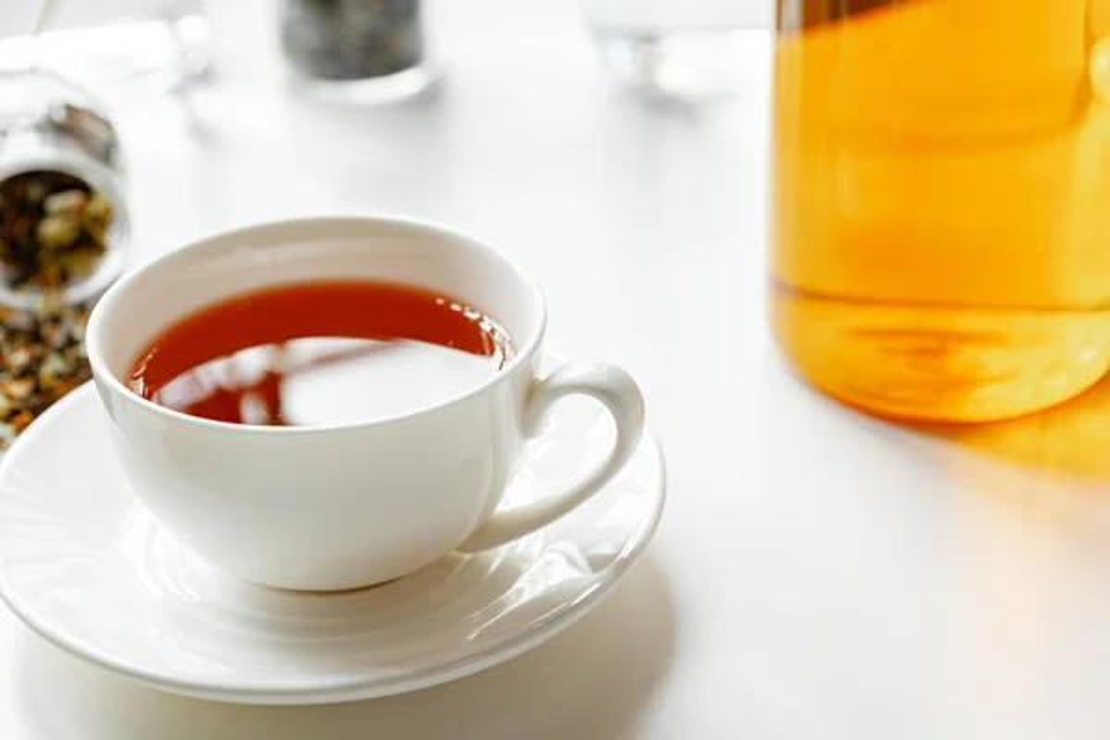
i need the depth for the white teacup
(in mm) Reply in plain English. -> The white teacup sits about 457 mm away.
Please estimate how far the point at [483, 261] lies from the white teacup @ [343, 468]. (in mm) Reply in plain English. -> About 81 mm apart.
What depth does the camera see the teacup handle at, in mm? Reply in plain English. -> Roughly 491 mm.
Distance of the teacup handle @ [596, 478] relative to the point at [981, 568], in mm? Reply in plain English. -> About 94 mm, straight-line.
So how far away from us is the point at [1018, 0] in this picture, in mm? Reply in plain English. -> I'd say 517 mm.
